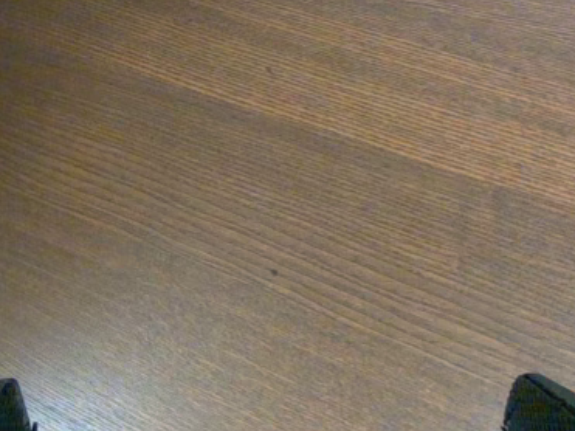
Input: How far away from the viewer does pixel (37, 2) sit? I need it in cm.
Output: 37.3 cm
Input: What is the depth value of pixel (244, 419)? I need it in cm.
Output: 30.4 cm
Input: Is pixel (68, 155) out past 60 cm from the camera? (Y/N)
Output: N
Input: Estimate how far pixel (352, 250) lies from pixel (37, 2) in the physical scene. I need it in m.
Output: 0.298 m
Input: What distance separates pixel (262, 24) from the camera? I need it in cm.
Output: 33.0 cm
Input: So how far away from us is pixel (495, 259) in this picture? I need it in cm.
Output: 28.3 cm
